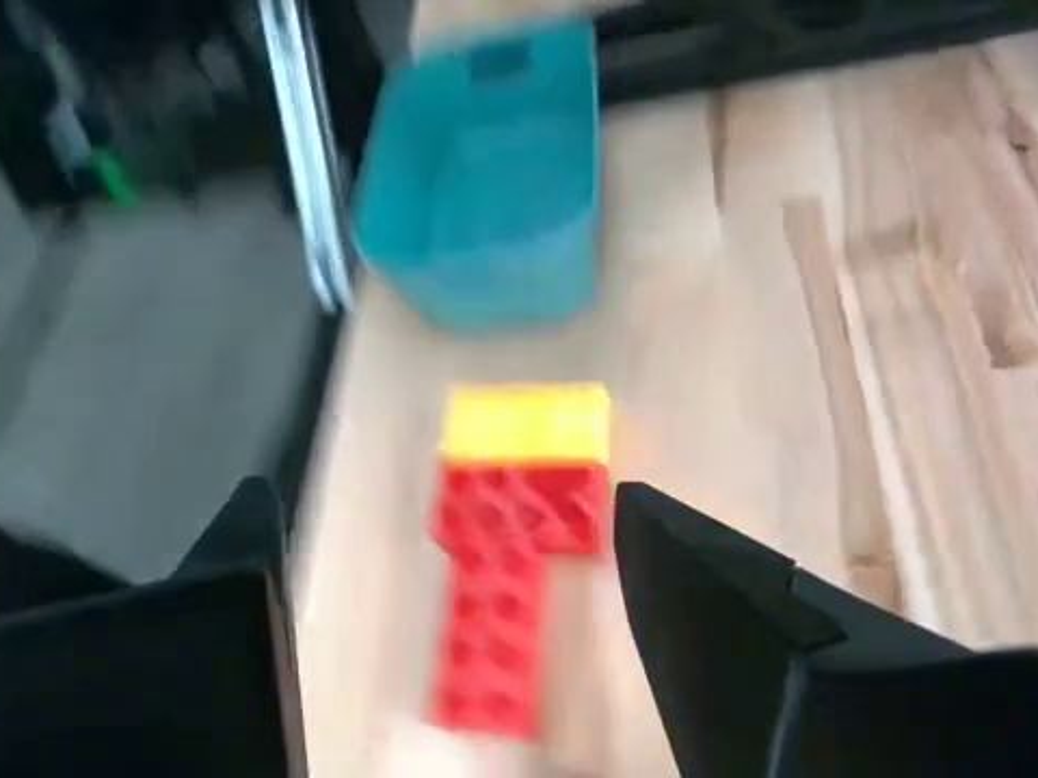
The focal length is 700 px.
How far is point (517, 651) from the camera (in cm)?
23.5
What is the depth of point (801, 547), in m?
0.242
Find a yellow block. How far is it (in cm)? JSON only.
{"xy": [513, 422], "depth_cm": 27.7}
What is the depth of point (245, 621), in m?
0.062
